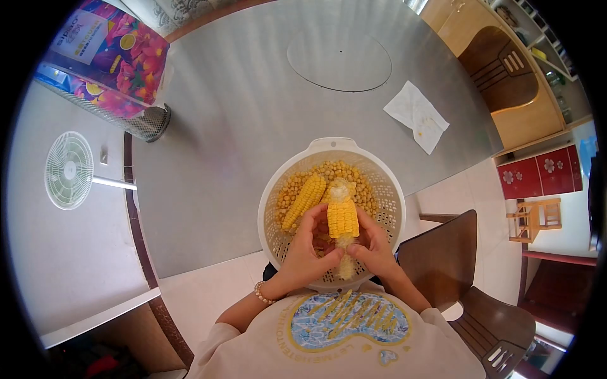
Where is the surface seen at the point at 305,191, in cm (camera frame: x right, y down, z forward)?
(-0.3, -1.6, 33.3)

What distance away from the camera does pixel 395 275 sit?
10.72 inches

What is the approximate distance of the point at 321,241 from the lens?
319 millimetres

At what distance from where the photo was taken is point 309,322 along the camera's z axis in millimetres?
201

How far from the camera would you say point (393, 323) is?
19.4cm

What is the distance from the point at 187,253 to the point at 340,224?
1.172 feet

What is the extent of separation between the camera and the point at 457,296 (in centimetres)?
58.0

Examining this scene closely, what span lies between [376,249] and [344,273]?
2.36 inches

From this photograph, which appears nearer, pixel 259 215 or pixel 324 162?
pixel 259 215

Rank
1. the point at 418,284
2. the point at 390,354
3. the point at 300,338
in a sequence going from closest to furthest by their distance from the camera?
the point at 390,354
the point at 300,338
the point at 418,284

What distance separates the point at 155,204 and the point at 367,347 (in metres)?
0.530

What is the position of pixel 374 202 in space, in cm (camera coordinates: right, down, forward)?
(13.5, 0.2, 37.9)

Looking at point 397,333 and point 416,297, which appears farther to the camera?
point 416,297

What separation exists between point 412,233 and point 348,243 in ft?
3.209

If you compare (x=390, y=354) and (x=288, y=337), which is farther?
(x=288, y=337)

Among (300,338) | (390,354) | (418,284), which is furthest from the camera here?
(418,284)

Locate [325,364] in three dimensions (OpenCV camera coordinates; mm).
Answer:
(19, 163, 142)

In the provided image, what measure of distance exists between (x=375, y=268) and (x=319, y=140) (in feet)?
0.669

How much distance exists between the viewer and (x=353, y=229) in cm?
26.5

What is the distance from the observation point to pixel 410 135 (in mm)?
395

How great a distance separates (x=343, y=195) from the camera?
266mm

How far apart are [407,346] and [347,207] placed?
0.663 ft

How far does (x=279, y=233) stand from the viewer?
1.225 feet
